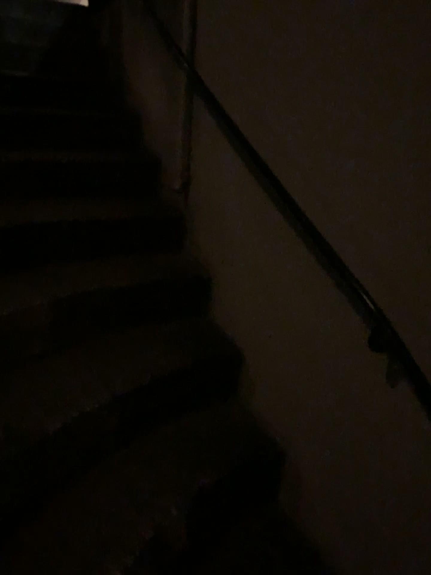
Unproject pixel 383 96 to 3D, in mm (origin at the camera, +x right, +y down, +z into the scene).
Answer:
(354, -386, 1014)

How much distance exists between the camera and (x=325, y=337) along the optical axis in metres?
1.26

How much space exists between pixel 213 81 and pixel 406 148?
0.99 m

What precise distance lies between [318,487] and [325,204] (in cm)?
77

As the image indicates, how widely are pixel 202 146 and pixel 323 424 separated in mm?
1168

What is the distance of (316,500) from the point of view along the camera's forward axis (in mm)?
1352

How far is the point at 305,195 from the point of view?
130 cm

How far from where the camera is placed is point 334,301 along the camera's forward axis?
4.03 ft

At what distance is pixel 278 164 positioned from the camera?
1410 mm

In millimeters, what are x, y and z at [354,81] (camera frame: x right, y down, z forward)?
(316, -452, 1093)

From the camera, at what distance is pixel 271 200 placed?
1412mm

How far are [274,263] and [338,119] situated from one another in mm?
481

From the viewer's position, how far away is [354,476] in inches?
46.9

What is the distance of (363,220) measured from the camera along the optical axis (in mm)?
1094

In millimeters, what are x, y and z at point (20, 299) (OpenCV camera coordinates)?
(-614, 55, 1530)

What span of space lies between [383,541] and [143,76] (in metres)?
2.22

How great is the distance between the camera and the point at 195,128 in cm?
198

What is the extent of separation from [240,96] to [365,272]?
806 mm
